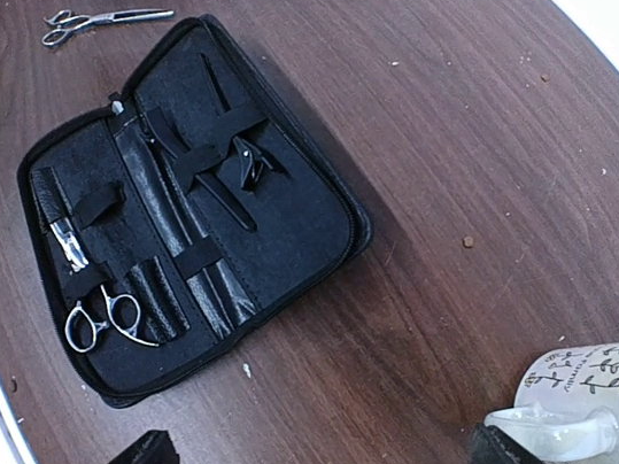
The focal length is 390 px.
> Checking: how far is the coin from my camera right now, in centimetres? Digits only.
Coin not visible
